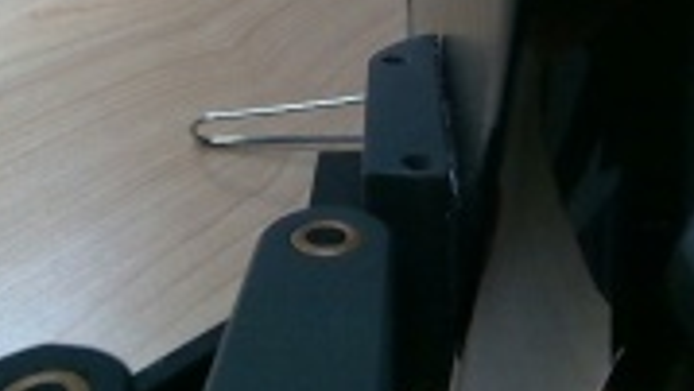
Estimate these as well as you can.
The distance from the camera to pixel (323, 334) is 6.6 cm.
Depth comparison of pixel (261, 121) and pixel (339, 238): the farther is pixel (261, 121).
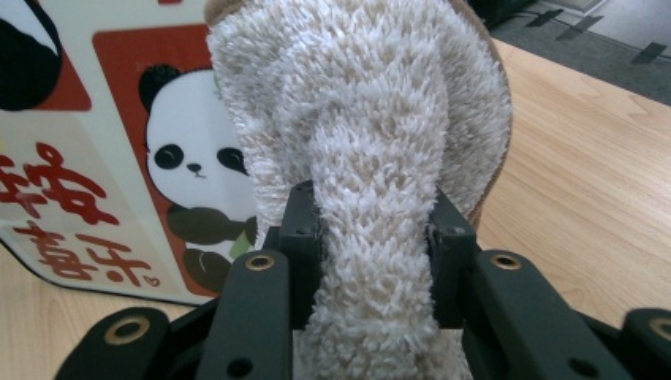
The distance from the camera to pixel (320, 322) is 7.7 cm.
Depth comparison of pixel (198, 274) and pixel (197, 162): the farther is pixel (198, 274).
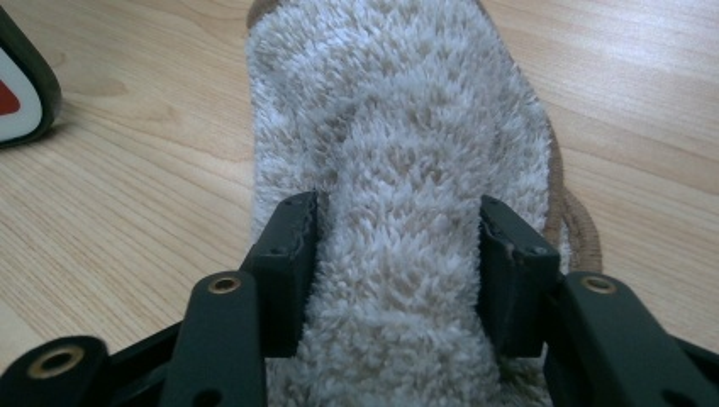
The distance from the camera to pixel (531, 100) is 10.8 cm.
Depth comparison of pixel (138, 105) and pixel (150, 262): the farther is pixel (138, 105).
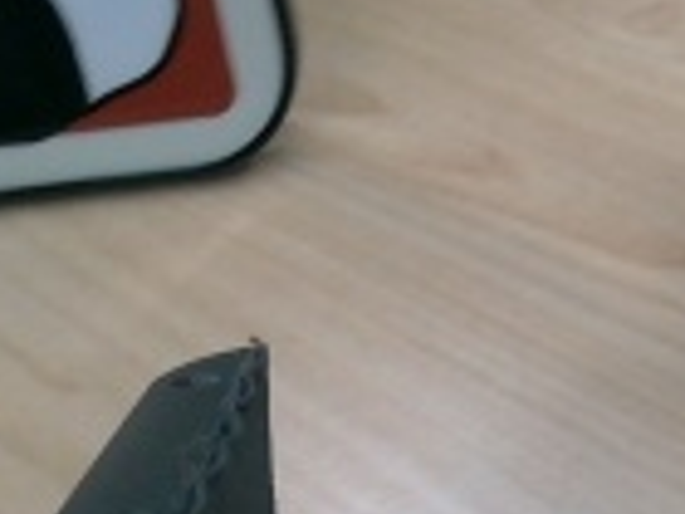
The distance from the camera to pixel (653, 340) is 19.7 cm.
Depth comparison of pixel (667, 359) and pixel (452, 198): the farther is pixel (452, 198).
